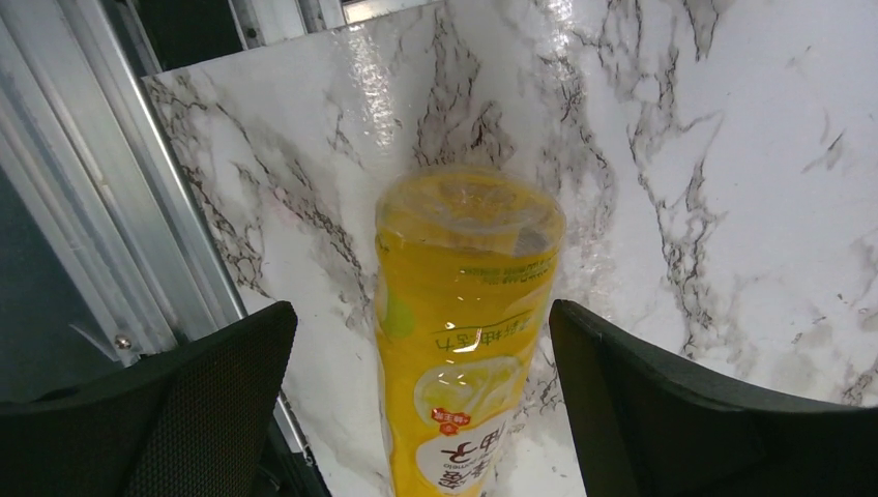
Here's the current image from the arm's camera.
**Please check if the fingers are aligned to the yellow bottle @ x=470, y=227 within 1.3 centimeters. Answer yes or no.**
No.

**I'd like the distance from the camera to the yellow bottle. Round it.**
I'd estimate 14 centimeters.

